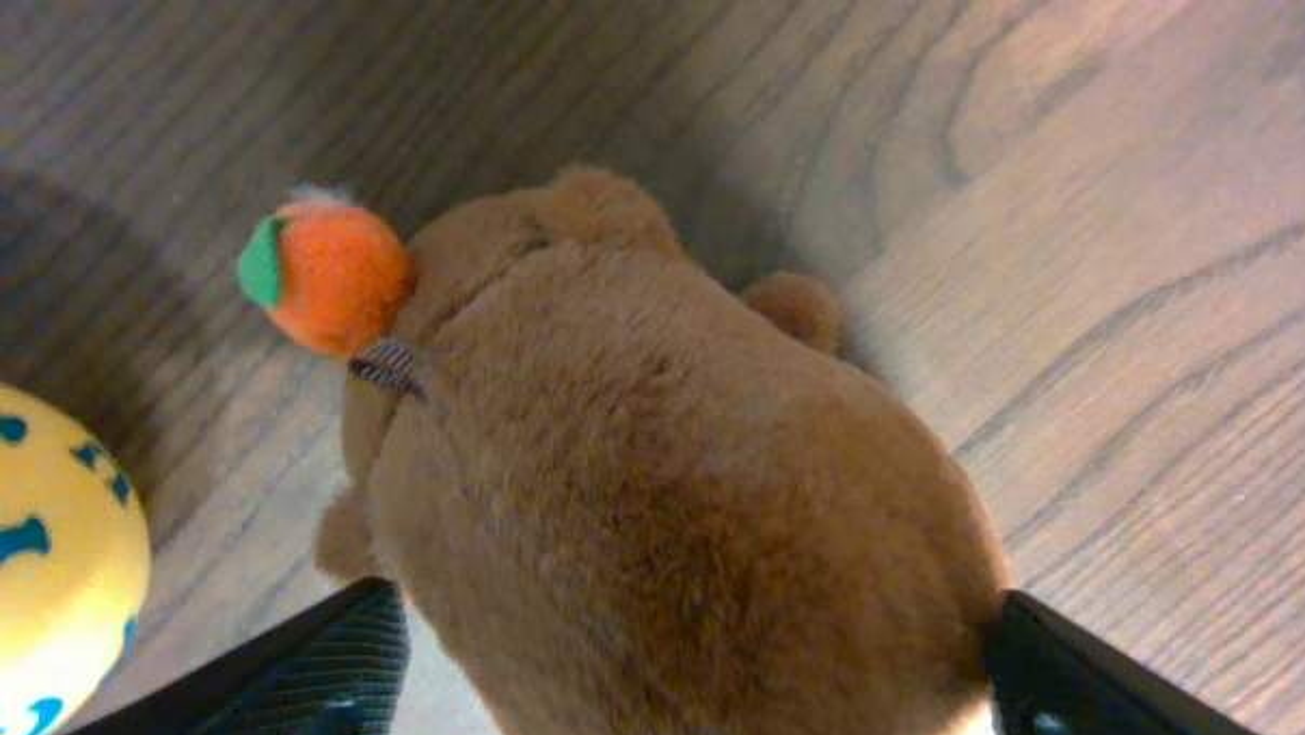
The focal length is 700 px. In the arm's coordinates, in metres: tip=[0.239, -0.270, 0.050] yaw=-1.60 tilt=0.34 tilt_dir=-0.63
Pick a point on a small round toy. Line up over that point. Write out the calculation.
Small round toy: pixel (325, 260)
Where the gripper would land: (683, 643)
Offset right in the picture: about -0.046 m
Offset up in the picture: about 0.051 m
Picture right, in the arm's axes = (cos(yaw), sin(yaw)) = (cos(-1.60), sin(-1.60)) = (-0.029, -1.000)
Picture up, in the arm's axes = (-sin(yaw), cos(yaw)) = (1.000, -0.029)
Move = offset right * picture right + offset up * picture up = -0.046 * (-0.029, -1.000) + 0.051 * (1.000, -0.029) = (0.052, 0.045) m
Target = tip + move = (0.239, -0.270) + (0.052, 0.045) = (0.291, -0.225) m
Distance to move = sqrt(0.052^2 + 0.045^2) = 0.069 m
Lined up before moving (within 0.02 m)? 0.069 >= 0.02, so no
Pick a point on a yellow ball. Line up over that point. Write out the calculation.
Yellow ball: pixel (74, 530)
Where the gripper would land: (683, 643)
Offset right in the picture: about -0.088 m
Offset up in the picture: about 0.011 m
Picture right, in the arm's axes = (cos(yaw), sin(yaw)) = (cos(-1.60), sin(-1.60)) = (-0.029, -1.000)
Picture up, in the arm's axes = (-sin(yaw), cos(yaw)) = (1.000, -0.029)
Move = offset right * picture right + offset up * picture up = -0.088 * (-0.029, -1.000) + 0.011 * (1.000, -0.029) = (0.014, 0.088) m
Target = tip + move = (0.239, -0.270) + (0.014, 0.088) = (0.253, -0.182) m
Distance to move = sqrt(0.014^2 + 0.088^2) = 0.089 m
Lined up before moving (within 0.02 m)? 0.089 >= 0.02, so no
